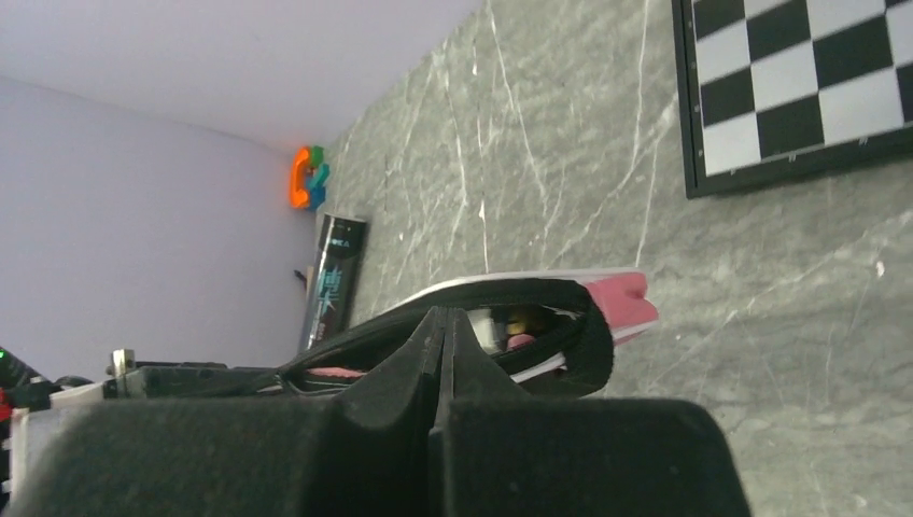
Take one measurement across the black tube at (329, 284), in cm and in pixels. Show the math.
Real size ≈ 7.5 cm
Endpoints: (309, 280), (355, 290)
Size in the image = √((355 − 309)² + (290 − 280)²) = 47 px
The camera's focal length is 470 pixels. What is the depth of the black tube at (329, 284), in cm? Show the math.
Depth = focal length × real size ÷ size in the image = 470 × 7.5 ÷ 47 = 75.0 cm
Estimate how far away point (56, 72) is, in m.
0.731
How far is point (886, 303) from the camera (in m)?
0.268
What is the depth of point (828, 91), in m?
0.286
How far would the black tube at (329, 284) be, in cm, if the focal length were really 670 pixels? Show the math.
Depth = focal length × real size ÷ size in the image = 670 × 7.5 ÷ 47 = 106.9 cm
